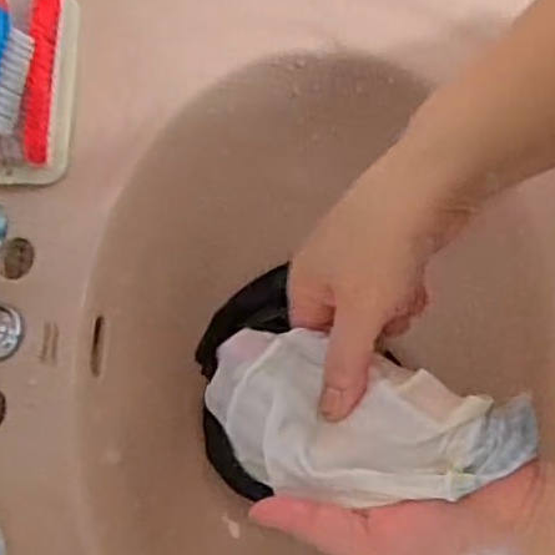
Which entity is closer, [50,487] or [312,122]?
[50,487]

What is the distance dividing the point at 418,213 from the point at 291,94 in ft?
0.724

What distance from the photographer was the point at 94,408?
0.474m

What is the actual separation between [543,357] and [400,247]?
0.178m

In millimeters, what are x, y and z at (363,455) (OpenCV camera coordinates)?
(39, 81, 335)

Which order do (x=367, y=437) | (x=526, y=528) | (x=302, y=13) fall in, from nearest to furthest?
(x=526, y=528)
(x=367, y=437)
(x=302, y=13)

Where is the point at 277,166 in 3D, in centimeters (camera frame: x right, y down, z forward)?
(0.1, -7.9, 55.0)

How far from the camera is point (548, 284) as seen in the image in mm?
455

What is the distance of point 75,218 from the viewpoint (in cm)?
49.0

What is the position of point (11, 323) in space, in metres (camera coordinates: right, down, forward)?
(-0.163, 0.029, 0.476)

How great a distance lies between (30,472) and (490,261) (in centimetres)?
31.0

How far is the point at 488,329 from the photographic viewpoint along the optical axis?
0.467 metres

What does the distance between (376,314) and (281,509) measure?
0.320 ft

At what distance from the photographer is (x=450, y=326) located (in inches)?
18.65

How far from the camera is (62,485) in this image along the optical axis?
45.5 cm

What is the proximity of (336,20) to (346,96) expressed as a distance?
0.158ft

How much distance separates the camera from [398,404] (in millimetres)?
343

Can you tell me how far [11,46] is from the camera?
1.554 ft

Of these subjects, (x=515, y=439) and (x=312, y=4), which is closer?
(x=515, y=439)

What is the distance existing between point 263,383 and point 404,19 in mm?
279

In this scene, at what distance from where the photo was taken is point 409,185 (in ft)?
1.061

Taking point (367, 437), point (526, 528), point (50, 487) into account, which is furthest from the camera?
point (50, 487)

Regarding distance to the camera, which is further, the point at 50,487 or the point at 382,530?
the point at 50,487
